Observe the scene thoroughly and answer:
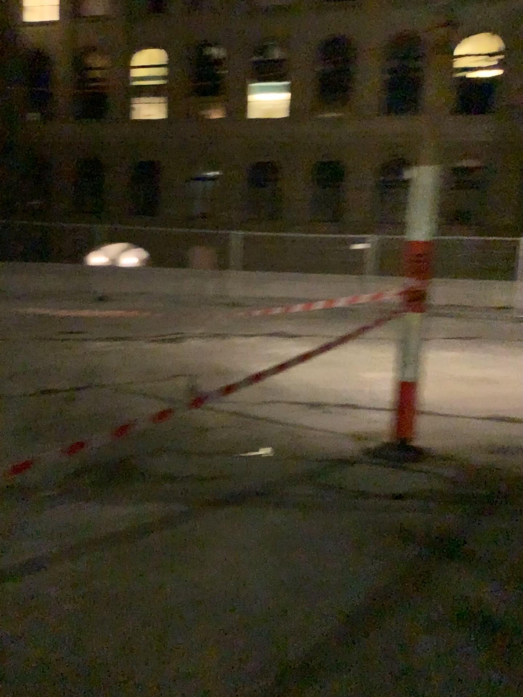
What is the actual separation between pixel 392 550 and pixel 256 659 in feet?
3.23

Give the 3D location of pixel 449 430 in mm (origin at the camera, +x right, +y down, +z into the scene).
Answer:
(1503, 711, 4613)

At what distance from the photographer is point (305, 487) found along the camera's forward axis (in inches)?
136

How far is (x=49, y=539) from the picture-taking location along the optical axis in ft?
9.18

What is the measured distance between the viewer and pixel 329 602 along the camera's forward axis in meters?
2.31

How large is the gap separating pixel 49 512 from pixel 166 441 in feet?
4.01

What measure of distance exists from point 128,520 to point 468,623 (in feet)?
5.52

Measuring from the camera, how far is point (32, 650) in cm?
201

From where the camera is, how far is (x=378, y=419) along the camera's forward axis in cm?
481

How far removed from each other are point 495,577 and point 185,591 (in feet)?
4.36

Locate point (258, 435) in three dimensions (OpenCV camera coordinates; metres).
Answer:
(-0.01, 0.71, 4.36)

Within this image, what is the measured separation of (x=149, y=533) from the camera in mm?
2855

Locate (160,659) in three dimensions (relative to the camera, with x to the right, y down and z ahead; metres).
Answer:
(-0.34, 1.09, 1.98)

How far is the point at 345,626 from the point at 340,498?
116 centimetres

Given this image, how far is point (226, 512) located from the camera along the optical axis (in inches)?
122

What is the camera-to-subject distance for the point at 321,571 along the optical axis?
2525 millimetres

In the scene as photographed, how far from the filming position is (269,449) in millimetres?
4078
